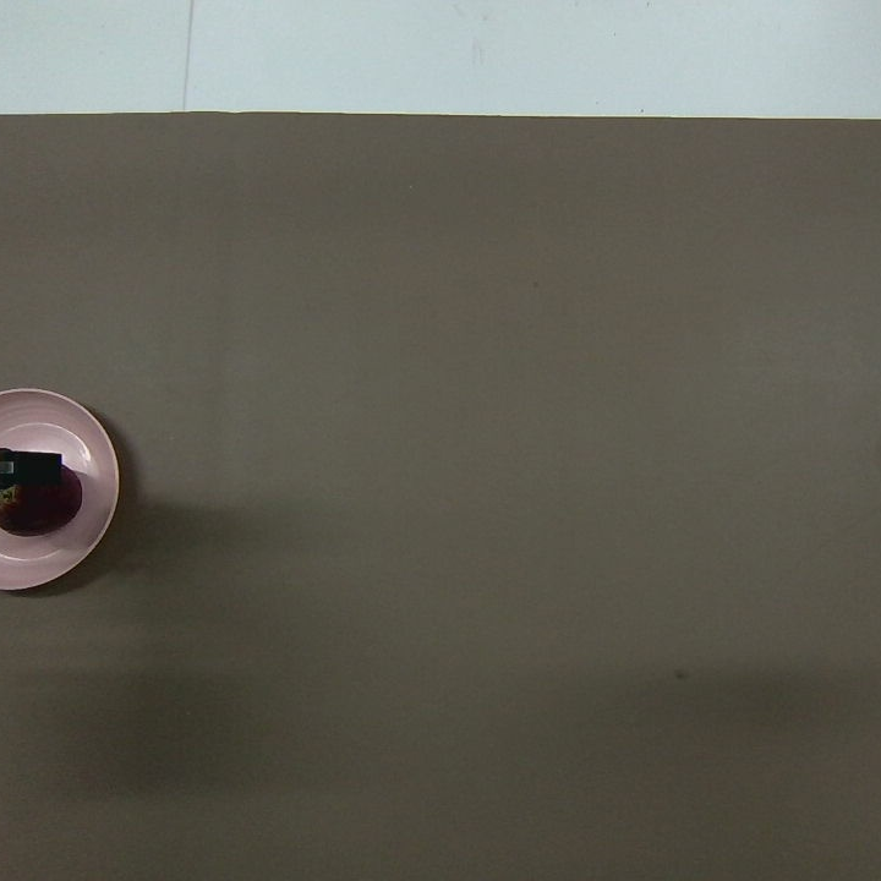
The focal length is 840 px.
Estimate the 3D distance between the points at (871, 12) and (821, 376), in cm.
43.6
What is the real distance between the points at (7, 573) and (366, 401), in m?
0.391
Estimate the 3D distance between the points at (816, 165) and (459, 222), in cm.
40.0
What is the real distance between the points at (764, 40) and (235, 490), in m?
0.766
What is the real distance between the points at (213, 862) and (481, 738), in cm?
28.4
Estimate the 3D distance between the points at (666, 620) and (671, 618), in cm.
0.6
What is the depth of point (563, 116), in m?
0.935
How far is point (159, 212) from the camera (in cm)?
90.8
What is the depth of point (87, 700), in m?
0.827
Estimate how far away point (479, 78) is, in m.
0.938
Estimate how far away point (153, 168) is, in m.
0.921
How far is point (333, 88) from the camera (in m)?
0.931
